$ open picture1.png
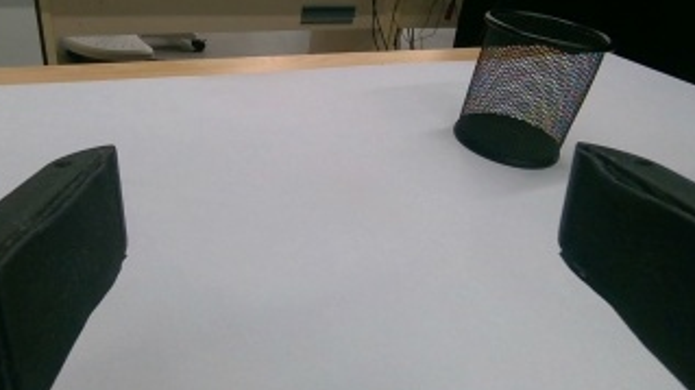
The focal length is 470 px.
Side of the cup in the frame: right.
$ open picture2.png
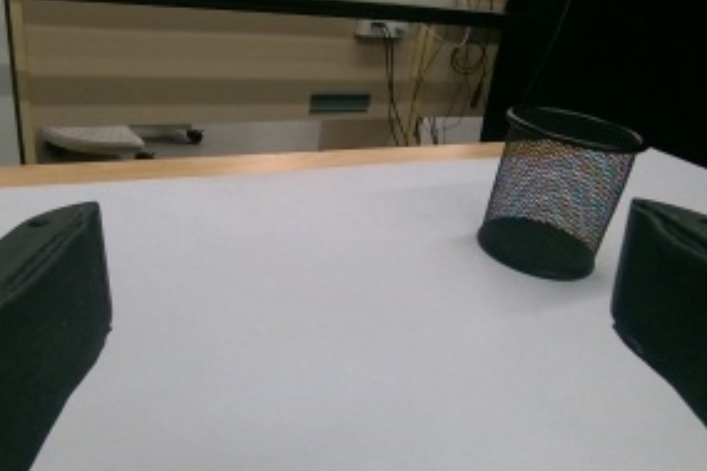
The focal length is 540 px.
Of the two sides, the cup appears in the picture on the right.
